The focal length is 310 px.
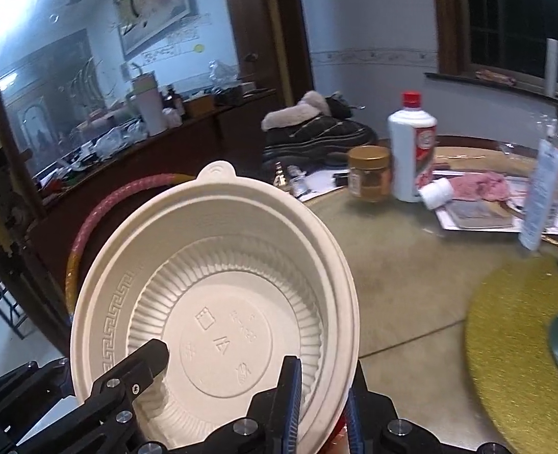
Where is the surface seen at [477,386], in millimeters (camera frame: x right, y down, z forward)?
(188, 145, 224)

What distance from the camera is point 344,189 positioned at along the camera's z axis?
62.0 centimetres

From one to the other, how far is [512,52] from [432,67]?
1.506 ft

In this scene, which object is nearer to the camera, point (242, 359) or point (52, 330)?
point (242, 359)

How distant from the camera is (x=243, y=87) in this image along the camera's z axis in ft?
4.81

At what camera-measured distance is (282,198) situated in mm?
139

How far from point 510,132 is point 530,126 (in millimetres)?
121

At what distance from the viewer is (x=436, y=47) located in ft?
4.23

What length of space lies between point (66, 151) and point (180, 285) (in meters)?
1.20

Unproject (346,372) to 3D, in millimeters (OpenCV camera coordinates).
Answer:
(22, 48, 94)

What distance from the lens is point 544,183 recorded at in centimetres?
30.6

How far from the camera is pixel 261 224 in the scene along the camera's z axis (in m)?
0.15

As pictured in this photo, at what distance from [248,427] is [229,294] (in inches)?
4.00

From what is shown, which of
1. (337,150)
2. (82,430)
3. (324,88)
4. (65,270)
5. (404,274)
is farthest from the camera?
(324,88)

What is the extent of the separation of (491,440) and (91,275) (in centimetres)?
34.5

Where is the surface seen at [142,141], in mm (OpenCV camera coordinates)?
(-544, -355, 1138)

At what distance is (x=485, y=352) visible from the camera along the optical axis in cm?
25.1

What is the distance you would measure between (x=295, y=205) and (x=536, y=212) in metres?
0.40

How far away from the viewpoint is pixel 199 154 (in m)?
1.31

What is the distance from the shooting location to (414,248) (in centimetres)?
43.8

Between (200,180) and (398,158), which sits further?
(398,158)

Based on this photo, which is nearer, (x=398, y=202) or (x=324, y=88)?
(x=398, y=202)

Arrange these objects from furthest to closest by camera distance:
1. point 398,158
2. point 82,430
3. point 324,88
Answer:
1. point 324,88
2. point 398,158
3. point 82,430
